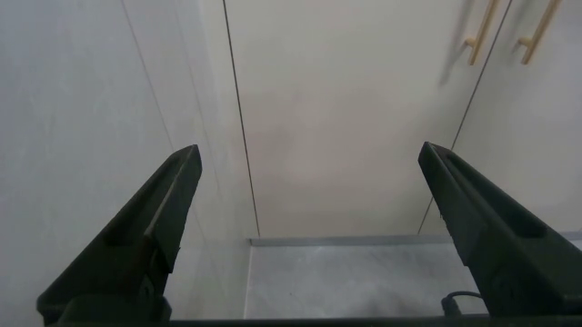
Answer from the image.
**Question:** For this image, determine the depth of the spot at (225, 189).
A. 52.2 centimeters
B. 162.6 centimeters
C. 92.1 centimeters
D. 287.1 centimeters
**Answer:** A

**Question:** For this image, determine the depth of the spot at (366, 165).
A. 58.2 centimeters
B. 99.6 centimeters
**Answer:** A

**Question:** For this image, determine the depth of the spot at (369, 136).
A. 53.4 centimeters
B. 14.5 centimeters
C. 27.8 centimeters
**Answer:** A

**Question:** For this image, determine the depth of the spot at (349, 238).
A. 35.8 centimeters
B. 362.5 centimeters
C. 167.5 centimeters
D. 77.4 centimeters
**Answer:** D

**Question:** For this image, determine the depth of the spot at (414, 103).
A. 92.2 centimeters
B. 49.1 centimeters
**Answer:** B

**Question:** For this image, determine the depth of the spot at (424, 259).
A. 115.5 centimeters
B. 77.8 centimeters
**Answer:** B

